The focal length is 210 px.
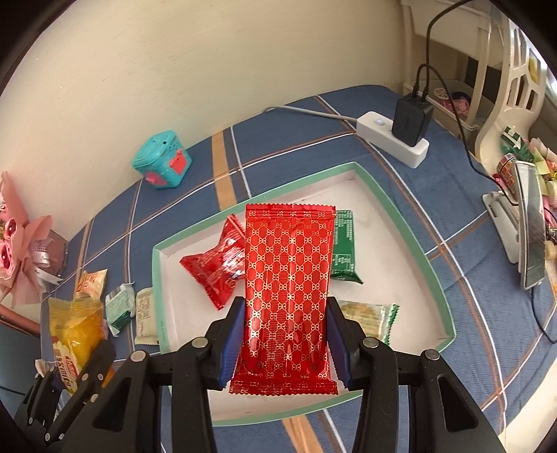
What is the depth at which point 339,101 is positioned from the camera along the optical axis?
1.165ft

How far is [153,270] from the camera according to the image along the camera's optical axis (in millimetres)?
238

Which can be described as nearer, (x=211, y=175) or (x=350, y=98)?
(x=211, y=175)

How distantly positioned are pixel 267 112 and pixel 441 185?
0.354 m

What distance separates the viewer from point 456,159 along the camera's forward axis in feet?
0.793

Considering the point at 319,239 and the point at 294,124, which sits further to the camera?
the point at 294,124

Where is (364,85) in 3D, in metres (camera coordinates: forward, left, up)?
(0.377, -0.196, 0.379)

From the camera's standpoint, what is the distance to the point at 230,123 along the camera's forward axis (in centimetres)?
38.7

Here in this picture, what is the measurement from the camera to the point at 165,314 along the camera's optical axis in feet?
0.741

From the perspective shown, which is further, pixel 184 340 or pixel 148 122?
pixel 148 122

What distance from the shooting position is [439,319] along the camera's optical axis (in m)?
0.159

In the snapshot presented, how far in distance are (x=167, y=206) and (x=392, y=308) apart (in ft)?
1.166

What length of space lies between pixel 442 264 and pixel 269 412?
24.3cm

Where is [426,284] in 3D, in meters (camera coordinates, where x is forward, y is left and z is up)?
(0.176, -0.144, -0.039)

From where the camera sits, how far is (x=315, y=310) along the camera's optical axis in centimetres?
11.0

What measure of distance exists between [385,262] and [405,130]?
7.13 inches

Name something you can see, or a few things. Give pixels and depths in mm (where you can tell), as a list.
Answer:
- long red patterned packet (289, 289): 113 mm
- green packet (343, 251): 198 mm
- white power strip (393, 143): 251 mm
- red pillow packet (216, 265): 198 mm
- pale green-edged packet (369, 317): 169 mm
- stand (503, 228)

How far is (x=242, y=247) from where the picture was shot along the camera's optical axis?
21.4 centimetres
